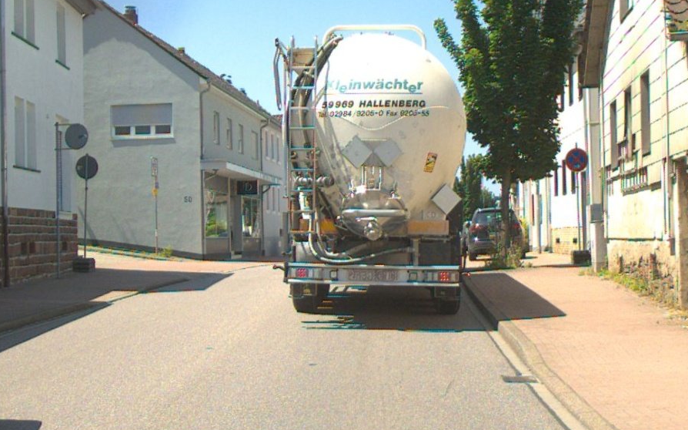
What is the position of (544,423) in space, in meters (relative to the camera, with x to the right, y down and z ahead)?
(1.48, 1.46, 9.19)

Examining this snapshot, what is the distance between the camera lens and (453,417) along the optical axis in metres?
9.38

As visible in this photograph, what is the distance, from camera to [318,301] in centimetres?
1846

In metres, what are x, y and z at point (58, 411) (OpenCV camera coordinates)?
(-2.24, 1.47, 9.72)

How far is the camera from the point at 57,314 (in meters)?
19.6

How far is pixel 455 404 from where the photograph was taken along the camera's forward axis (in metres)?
9.95

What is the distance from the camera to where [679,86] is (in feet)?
54.2

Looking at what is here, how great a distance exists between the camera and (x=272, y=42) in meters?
15.8

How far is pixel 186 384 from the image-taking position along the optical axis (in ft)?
36.1

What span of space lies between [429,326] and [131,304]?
295 inches

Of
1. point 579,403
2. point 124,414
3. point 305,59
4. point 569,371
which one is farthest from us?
point 305,59

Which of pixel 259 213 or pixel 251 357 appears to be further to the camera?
pixel 259 213

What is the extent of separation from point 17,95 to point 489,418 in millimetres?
20004

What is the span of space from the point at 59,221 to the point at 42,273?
4.76ft

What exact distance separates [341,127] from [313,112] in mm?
414

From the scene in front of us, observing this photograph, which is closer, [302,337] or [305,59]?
[302,337]

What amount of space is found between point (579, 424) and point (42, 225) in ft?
72.2

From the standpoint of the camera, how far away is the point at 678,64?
16.5 meters

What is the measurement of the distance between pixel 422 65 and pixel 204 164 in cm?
3227

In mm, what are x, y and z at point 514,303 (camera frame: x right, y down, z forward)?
(2595, 1276, 18976)

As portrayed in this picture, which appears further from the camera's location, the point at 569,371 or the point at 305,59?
the point at 305,59

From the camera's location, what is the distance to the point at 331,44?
54.0 ft

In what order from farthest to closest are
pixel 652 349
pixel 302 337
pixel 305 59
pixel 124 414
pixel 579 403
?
pixel 305 59 → pixel 302 337 → pixel 652 349 → pixel 579 403 → pixel 124 414
